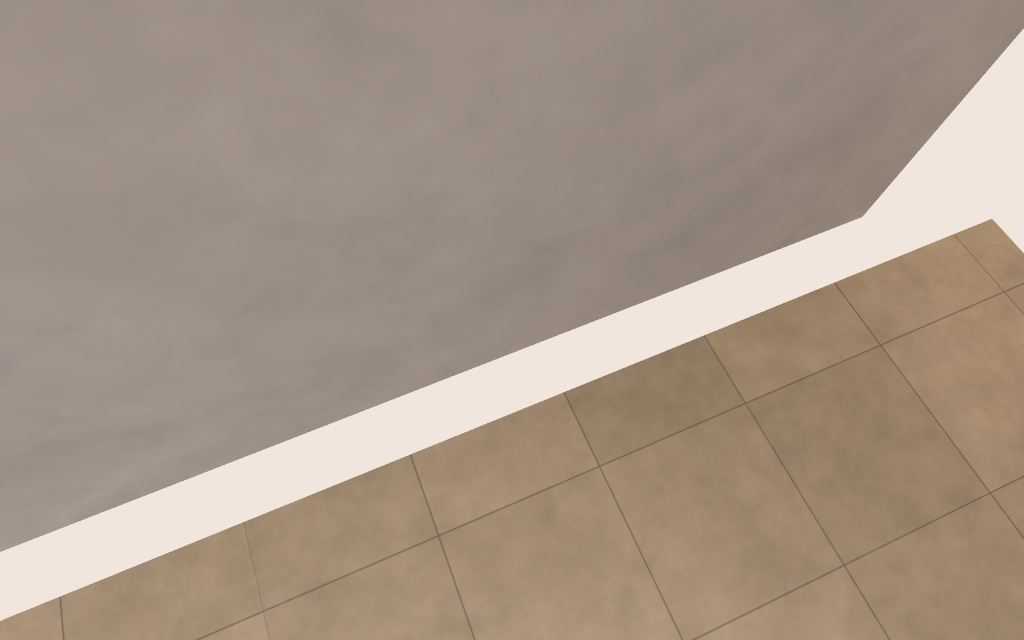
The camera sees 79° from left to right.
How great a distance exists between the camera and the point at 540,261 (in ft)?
6.025

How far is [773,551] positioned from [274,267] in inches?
70.35

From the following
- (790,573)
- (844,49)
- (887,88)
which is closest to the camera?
(844,49)

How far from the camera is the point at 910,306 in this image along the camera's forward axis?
2.445 m

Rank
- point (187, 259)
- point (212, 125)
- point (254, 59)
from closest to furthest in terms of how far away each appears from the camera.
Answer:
1. point (254, 59)
2. point (212, 125)
3. point (187, 259)

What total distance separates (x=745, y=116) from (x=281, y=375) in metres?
1.467

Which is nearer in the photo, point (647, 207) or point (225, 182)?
point (225, 182)

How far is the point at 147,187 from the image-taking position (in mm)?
1057

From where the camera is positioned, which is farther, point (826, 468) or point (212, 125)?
point (826, 468)

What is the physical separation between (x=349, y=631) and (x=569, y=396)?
3.498ft

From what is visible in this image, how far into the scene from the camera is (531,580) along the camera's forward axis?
202.0cm

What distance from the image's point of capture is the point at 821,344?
2.377 metres

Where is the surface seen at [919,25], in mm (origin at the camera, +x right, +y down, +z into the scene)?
(1033, -746, 1567)

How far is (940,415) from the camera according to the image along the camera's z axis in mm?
2251

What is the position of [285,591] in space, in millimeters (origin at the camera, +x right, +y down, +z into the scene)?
(-737, 883, 2011)

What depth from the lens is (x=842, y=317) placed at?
242.7cm

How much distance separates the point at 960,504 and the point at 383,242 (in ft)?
6.933

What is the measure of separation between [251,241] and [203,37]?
1.549 ft

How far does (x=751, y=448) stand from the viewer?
220.3 centimetres

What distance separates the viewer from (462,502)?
6.987 ft

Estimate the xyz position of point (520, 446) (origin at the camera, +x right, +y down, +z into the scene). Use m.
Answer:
(0.030, 0.453, 2.213)

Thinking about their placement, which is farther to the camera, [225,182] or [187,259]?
[187,259]

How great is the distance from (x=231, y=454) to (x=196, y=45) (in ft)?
5.277
